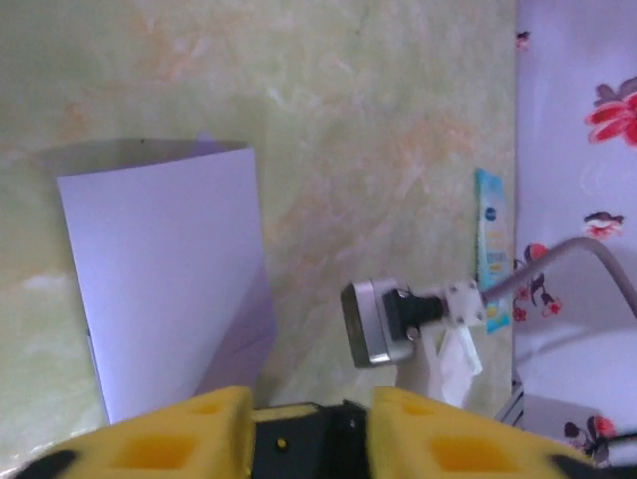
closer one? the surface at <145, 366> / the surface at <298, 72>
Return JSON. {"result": "surface at <145, 366>"}
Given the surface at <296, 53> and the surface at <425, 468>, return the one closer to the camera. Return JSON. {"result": "surface at <425, 468>"}
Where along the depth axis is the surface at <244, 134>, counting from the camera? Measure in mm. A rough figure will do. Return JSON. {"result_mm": 222}
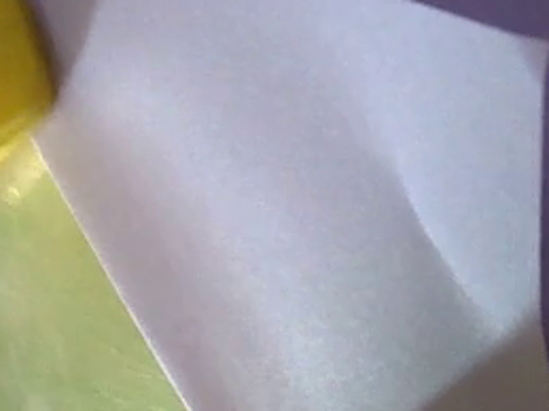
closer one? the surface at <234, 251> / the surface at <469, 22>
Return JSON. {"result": "surface at <469, 22>"}
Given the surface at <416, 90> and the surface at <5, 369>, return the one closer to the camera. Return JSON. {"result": "surface at <416, 90>"}
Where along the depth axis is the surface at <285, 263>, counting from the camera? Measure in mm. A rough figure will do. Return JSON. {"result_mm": 82}
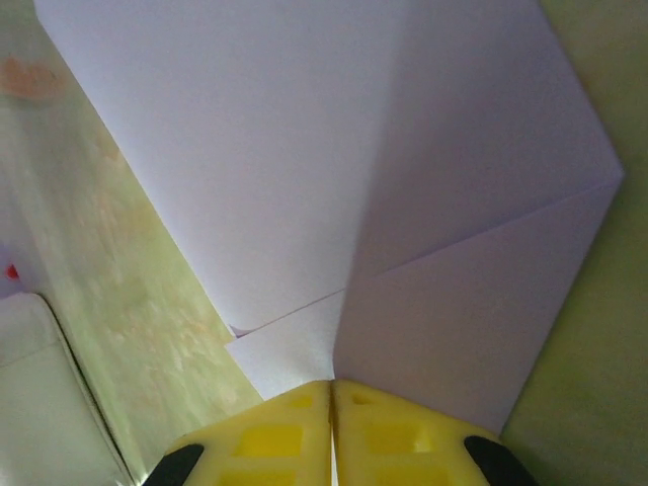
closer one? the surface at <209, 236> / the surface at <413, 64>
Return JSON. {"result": "surface at <413, 64>"}
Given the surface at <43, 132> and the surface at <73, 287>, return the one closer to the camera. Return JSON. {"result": "surface at <43, 132>"}
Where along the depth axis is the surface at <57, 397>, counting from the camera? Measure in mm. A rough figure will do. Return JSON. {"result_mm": 391}
